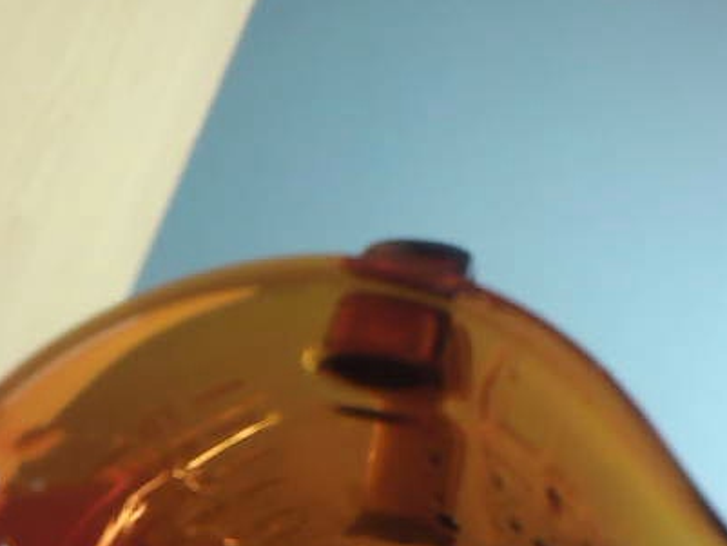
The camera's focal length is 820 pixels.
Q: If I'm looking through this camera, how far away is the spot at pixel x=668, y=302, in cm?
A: Approximately 80.1 centimeters.
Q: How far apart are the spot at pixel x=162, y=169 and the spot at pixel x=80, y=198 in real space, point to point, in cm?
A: Approximately 11.5 centimeters.
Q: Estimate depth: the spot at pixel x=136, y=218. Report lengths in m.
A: Approximately 0.643 meters.
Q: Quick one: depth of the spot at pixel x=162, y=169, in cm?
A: Approximately 65.8 centimeters.
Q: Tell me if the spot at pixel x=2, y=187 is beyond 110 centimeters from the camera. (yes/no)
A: No.
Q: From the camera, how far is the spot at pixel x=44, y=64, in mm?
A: Approximately 461 millimeters.
